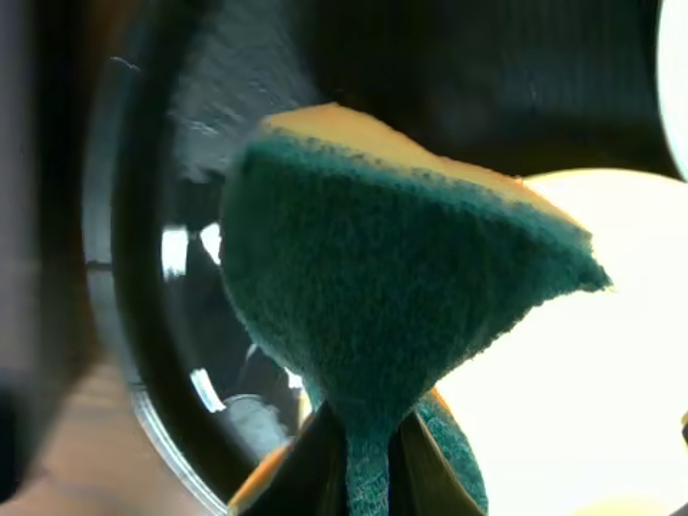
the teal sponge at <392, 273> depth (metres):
0.075
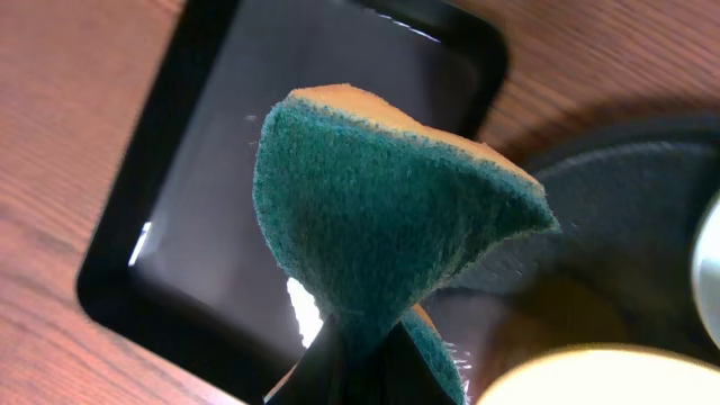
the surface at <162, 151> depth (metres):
0.250
